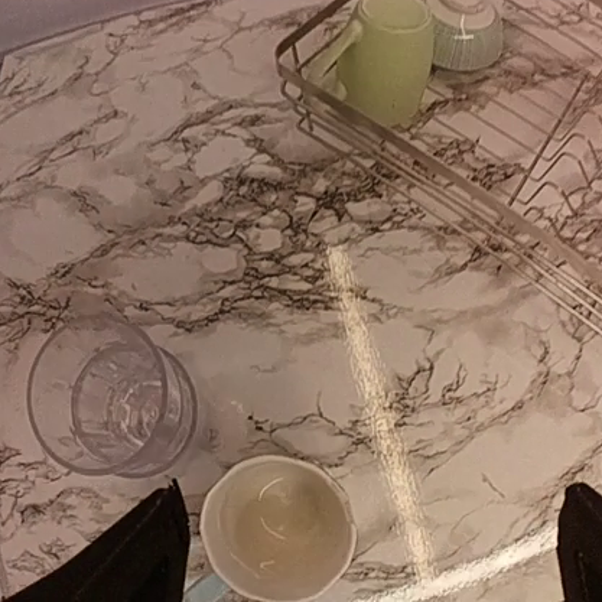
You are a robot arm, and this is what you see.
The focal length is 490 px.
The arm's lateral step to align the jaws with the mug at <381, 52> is one centimetre to the right.
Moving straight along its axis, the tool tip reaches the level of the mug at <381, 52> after thirty-two centimetres.
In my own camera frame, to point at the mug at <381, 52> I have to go up.
